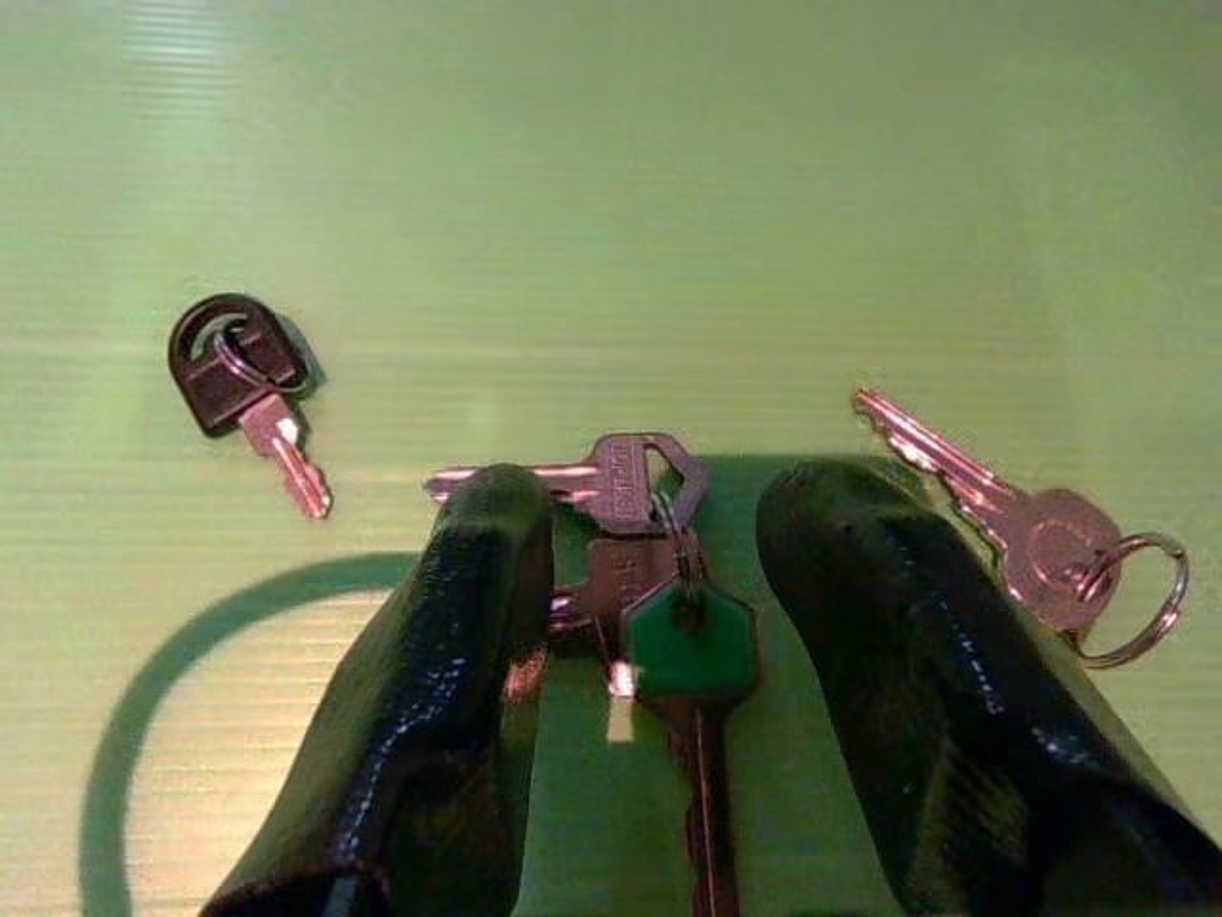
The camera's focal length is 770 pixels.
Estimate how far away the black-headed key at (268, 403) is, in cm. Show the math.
Physical size ≈ 1.6 cm
Edges: (225, 433), (307, 378)
Size in the image = √((307 − 225)² + (433 − 378)²) = 99 px
Distance = focal length × physical size / size in the image = 770 × 1.6 / 99 = 12.4 cm
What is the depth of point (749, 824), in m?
0.11
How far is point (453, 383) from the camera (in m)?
0.14
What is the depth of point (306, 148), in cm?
15.3
